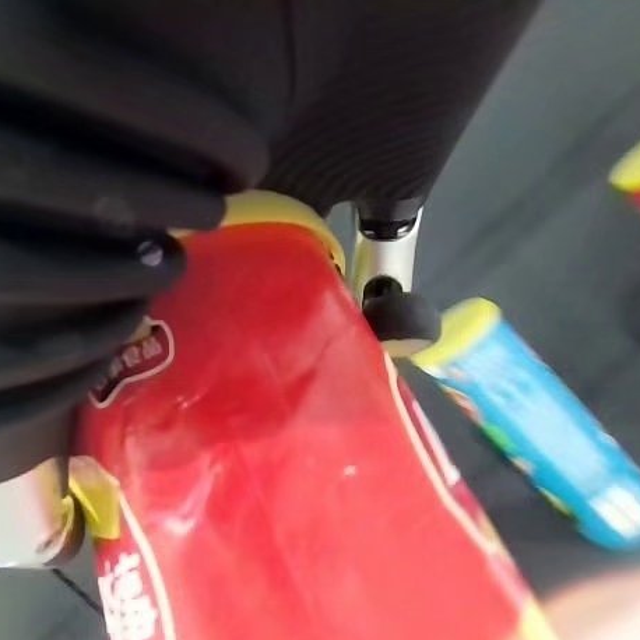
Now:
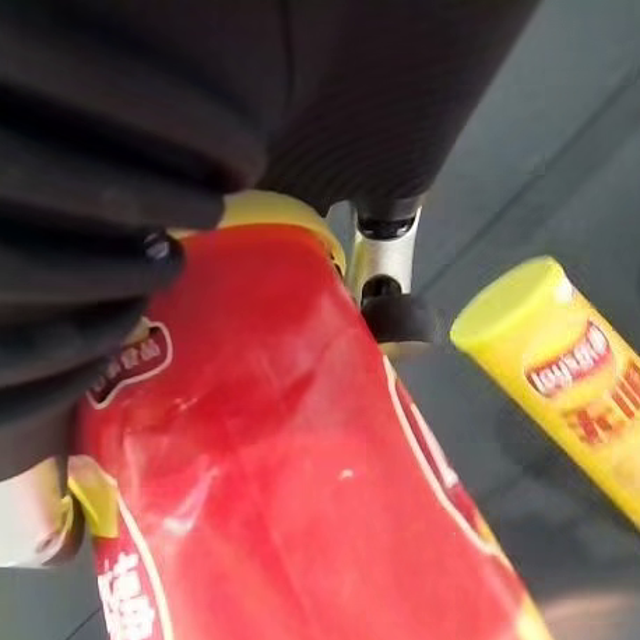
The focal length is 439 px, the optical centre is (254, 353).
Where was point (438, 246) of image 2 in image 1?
hidden
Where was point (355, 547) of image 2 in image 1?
moved
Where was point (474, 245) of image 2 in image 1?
hidden
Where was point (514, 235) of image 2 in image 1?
hidden
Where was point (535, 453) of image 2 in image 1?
hidden
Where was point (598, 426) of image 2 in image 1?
hidden
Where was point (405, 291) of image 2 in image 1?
on the gripper
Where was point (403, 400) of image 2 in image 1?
on the gripper
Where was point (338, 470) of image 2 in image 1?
moved
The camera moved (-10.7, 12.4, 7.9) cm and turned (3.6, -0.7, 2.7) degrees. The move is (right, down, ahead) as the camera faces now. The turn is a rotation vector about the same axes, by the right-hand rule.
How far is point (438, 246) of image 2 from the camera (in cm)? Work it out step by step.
Same point in image 1: hidden, so can't triangulate
Estimated depth ≈ 39.5 cm
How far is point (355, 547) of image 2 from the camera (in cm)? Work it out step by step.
Same point in image 1: it moved, so can't triangulate
Estimated depth ≈ 6.6 cm
